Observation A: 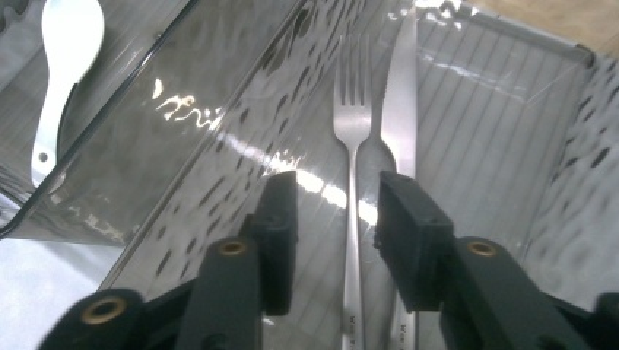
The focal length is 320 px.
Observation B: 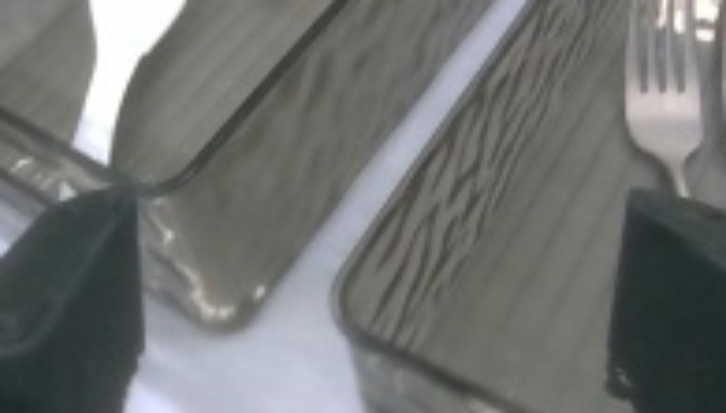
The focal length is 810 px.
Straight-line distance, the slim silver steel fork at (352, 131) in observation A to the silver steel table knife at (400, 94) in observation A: forty millimetres.
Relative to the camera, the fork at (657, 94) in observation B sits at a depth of two hundred seventy-eight millimetres.
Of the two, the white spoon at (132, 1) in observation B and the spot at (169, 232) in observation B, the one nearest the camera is the spot at (169, 232) in observation B.
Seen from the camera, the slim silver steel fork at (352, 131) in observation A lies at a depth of one hundred ninety-five millimetres.
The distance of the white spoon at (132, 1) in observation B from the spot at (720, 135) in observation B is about two hundred nine millimetres.
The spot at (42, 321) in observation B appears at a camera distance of sixty-eight millimetres.
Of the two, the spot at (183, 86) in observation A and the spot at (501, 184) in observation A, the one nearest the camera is the spot at (183, 86) in observation A.
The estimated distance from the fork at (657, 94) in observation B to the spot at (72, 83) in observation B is two hundred eight millimetres.
